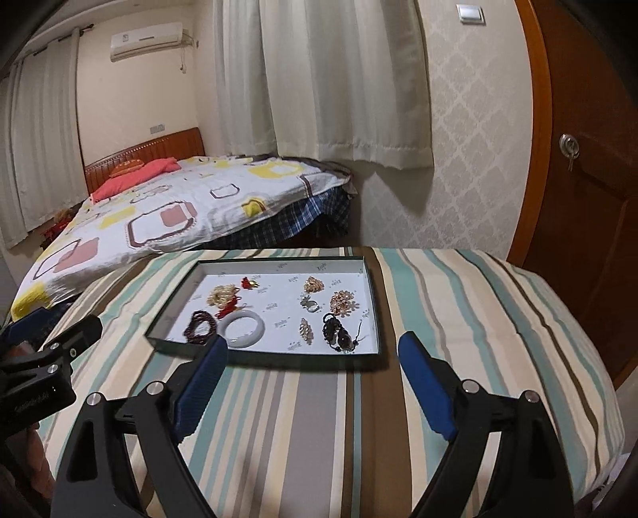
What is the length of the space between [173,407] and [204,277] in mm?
439

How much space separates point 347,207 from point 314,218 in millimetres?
281

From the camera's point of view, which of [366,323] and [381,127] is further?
[381,127]

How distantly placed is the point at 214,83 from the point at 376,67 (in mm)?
1899

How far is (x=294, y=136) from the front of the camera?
105.4 cm

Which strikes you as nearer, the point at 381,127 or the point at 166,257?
the point at 166,257

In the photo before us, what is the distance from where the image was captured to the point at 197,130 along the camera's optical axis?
86.80 inches

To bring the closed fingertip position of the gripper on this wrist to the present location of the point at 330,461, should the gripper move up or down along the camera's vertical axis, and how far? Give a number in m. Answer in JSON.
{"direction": "down", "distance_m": 0.148}

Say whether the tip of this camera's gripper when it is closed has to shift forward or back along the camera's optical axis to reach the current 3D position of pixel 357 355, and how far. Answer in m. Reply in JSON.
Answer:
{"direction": "forward", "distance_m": 0.129}

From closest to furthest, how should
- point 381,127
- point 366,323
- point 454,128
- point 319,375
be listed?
point 319,375 < point 366,323 < point 454,128 < point 381,127

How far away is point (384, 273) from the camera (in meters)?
0.42

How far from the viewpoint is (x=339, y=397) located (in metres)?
0.25

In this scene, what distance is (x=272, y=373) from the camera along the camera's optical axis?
28.4cm

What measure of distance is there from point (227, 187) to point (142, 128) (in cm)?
211.9

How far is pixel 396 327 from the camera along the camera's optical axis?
326 millimetres

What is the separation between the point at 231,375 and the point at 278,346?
0.247ft

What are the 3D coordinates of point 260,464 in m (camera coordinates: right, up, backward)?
(-0.050, -0.192, -0.187)

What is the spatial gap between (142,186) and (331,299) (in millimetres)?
1816

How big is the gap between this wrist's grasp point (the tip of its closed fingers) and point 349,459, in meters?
0.16

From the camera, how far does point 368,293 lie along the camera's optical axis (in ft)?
1.21

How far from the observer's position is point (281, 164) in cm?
112.1

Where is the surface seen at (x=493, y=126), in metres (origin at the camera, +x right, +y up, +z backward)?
(0.545, 0.439, -0.474)

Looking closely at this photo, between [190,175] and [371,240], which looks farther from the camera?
[190,175]

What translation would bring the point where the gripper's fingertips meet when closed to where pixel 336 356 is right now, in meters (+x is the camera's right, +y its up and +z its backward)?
(0.027, -0.055, -0.131)

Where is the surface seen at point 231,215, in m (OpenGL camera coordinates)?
(-0.270, 0.197, -0.786)

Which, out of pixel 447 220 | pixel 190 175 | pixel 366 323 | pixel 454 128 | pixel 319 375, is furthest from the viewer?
pixel 190 175

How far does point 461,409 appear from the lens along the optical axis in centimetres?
6.1
